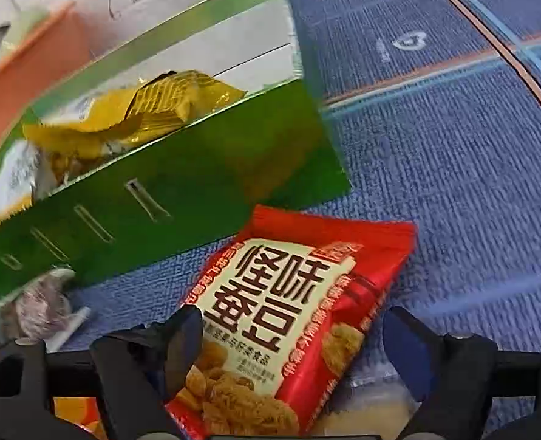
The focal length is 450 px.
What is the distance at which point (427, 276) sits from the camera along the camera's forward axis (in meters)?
0.17

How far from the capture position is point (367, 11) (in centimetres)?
36.2

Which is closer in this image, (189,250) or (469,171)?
(469,171)

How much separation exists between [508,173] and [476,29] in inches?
5.73

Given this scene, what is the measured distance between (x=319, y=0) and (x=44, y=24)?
0.33 meters

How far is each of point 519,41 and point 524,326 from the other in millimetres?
197

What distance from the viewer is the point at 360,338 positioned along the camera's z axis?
0.454 ft

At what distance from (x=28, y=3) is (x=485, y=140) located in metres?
0.71

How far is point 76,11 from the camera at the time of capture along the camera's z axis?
611mm

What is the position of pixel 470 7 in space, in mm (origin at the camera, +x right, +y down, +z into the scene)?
(151, -162, 295)

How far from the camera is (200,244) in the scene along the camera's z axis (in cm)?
24.0

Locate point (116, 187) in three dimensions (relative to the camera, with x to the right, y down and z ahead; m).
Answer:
(-0.074, -0.015, 0.209)

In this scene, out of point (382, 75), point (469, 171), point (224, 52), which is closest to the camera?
point (469, 171)

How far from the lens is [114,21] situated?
62.7 cm

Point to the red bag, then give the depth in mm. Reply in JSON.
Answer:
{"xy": [286, 323], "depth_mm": 137}

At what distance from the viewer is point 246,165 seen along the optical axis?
0.20 m

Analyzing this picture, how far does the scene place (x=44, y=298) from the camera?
9.15 inches

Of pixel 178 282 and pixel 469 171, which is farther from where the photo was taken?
pixel 178 282
